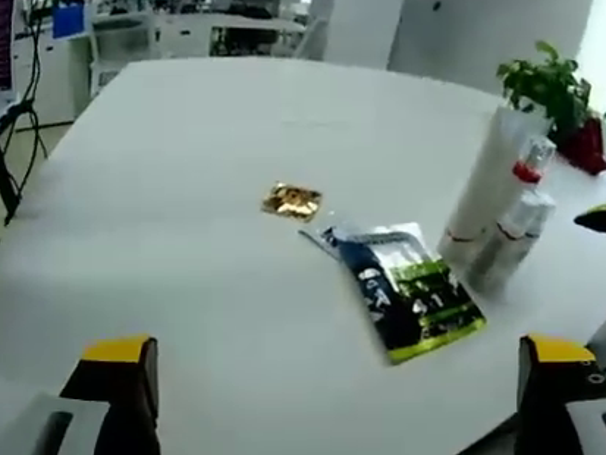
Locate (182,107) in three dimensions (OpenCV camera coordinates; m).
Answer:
(-0.258, -0.243, 0.585)

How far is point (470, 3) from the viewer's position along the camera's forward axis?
7.110 ft

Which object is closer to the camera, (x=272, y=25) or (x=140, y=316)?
(x=140, y=316)

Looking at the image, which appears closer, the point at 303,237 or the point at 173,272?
the point at 173,272

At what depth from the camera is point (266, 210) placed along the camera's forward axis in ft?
1.220

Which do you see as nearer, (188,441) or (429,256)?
(188,441)

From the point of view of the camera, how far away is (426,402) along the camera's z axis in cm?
21.0

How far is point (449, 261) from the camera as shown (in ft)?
1.101

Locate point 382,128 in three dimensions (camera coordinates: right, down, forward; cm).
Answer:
(16.7, -21.1, 62.5)

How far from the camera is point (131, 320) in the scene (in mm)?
235

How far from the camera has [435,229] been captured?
0.383 meters

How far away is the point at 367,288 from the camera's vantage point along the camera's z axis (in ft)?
0.962

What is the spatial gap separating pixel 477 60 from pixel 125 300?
3225 mm

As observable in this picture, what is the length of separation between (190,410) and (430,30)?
147.54 inches

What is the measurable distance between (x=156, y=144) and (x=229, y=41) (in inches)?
115.90

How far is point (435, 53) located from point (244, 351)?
3538 mm

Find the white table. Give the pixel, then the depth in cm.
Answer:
[195,231], 33.1 cm

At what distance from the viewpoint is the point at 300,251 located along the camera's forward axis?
32.8 centimetres
